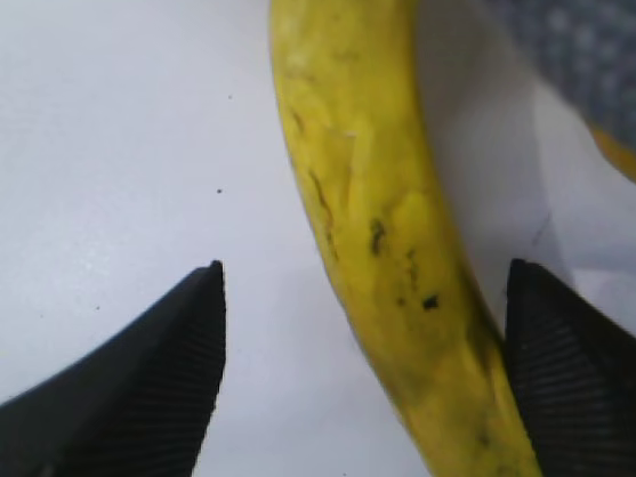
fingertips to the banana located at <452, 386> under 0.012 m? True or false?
false
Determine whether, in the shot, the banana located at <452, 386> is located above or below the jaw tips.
below
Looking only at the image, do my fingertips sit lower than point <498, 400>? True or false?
false
